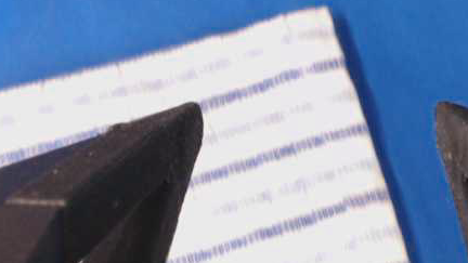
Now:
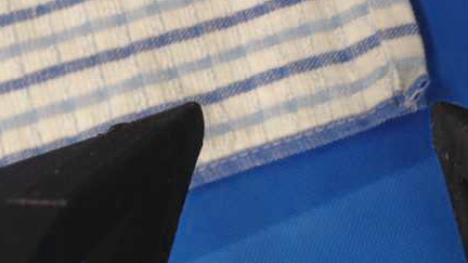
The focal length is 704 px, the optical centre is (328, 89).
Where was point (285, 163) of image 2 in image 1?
out of view
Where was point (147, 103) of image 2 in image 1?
out of view
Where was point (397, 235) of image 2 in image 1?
out of view
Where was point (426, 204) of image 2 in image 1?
out of view
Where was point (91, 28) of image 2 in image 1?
out of view
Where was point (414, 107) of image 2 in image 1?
out of view
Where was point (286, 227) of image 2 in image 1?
out of view
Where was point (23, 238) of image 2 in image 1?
on the gripper
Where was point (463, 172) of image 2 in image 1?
on the gripper
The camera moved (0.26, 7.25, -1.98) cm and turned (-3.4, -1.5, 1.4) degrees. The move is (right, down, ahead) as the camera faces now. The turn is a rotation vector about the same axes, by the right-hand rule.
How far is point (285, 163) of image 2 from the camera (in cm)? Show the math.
In image 1: out of view, so can't triangulate
Depth ≈ 25.7 cm
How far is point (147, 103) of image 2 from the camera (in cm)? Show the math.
In image 1: out of view, so can't triangulate
Depth ≈ 25.9 cm
